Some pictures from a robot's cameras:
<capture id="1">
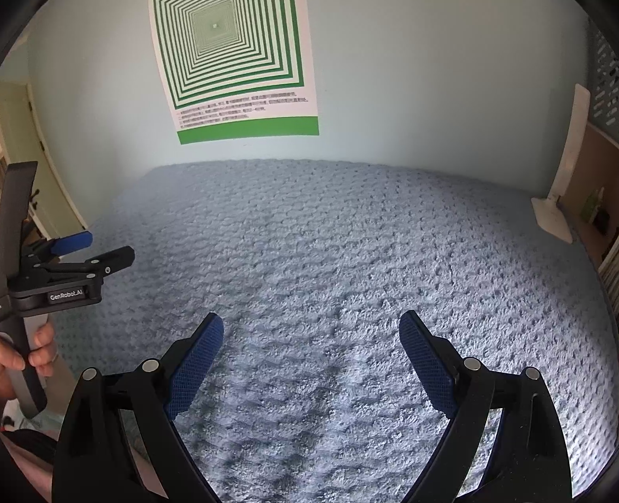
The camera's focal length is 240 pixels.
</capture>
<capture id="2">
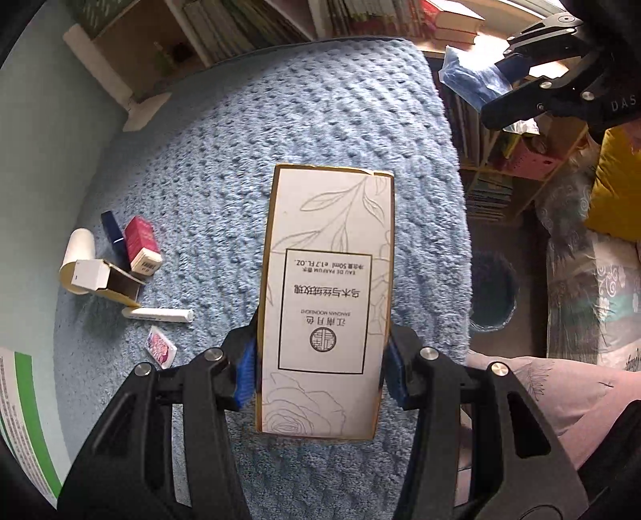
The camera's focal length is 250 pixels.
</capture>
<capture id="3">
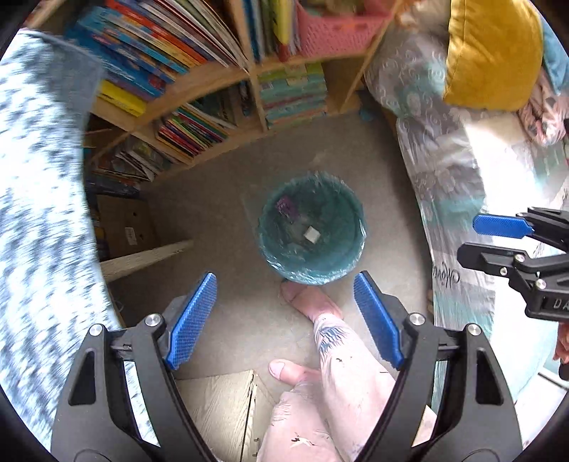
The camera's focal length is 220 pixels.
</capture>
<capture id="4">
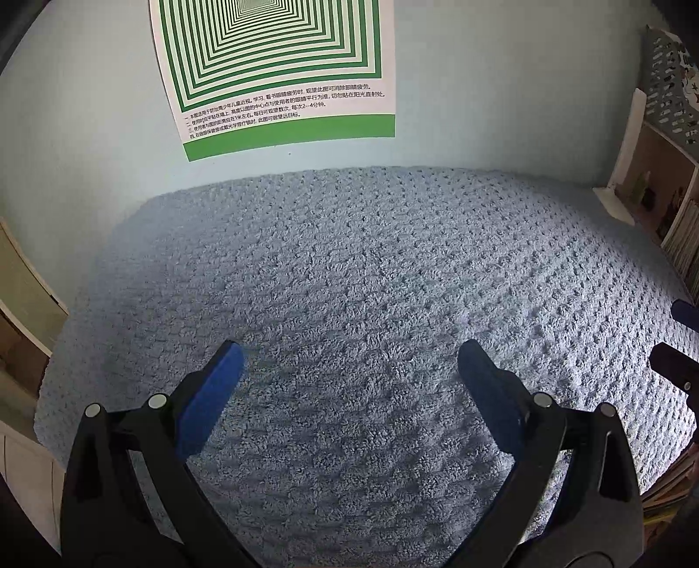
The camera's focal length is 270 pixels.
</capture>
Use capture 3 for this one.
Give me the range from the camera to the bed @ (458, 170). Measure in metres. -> 0.387 meters
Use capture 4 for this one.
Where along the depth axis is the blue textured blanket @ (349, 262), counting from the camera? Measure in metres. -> 0.362 meters
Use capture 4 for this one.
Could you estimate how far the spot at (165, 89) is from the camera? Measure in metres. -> 0.386 meters
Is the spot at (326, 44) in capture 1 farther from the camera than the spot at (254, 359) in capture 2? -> Yes
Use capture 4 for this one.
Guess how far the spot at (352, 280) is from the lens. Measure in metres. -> 0.339 meters
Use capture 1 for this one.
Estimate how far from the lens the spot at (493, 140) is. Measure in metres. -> 0.398 meters
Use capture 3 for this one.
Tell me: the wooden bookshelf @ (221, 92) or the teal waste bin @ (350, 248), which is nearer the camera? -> The teal waste bin
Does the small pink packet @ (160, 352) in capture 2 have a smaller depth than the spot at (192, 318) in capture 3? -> No
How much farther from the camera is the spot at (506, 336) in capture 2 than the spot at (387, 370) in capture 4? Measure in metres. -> 0.486 meters
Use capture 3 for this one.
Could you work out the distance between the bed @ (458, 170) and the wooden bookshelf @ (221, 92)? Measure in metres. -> 0.777 meters
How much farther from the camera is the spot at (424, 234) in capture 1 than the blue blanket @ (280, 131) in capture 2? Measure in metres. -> 0.108 meters
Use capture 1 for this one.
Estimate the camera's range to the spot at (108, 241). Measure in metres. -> 0.469 meters
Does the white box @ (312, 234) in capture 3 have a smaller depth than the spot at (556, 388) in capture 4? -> No
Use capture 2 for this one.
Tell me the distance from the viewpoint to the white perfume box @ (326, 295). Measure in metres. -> 0.084 meters
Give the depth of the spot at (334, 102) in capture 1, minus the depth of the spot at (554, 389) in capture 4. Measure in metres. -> 0.273 meters
